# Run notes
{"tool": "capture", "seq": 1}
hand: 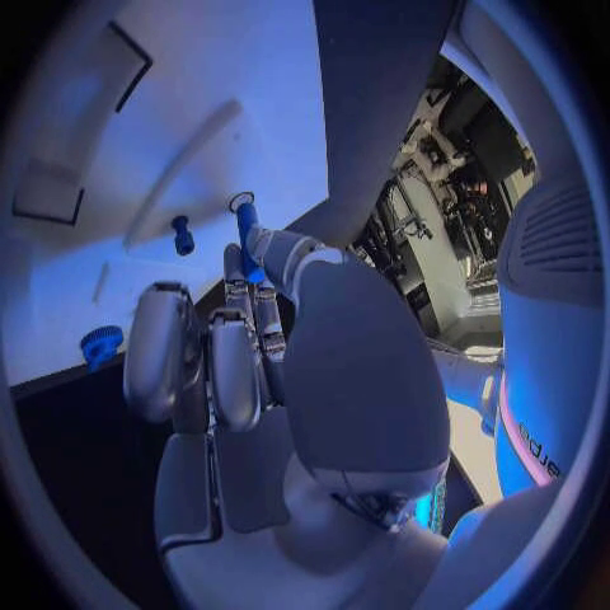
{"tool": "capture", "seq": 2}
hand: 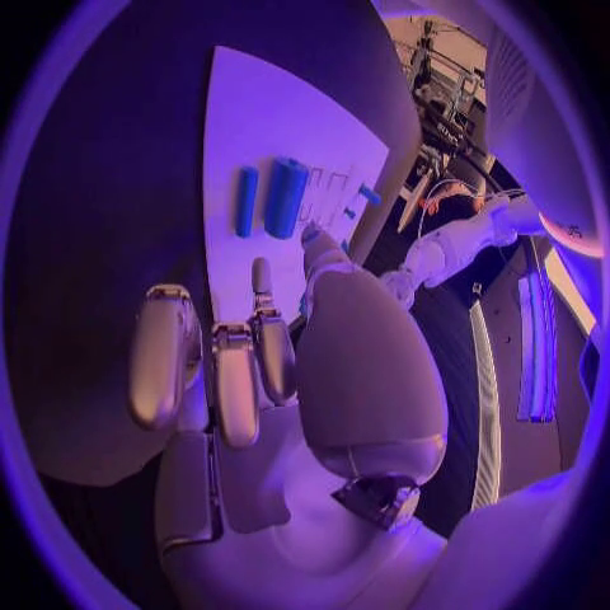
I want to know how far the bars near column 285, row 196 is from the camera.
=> 136 millimetres
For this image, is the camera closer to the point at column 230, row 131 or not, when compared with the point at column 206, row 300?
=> yep
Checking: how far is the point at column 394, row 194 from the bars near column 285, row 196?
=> 610 millimetres
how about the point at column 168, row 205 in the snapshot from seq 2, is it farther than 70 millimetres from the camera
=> yep
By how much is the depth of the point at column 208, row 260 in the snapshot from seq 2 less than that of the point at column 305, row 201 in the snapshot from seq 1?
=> 48 millimetres
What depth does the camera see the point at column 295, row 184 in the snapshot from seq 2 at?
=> 130 millimetres
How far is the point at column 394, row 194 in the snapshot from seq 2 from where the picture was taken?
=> 542 millimetres
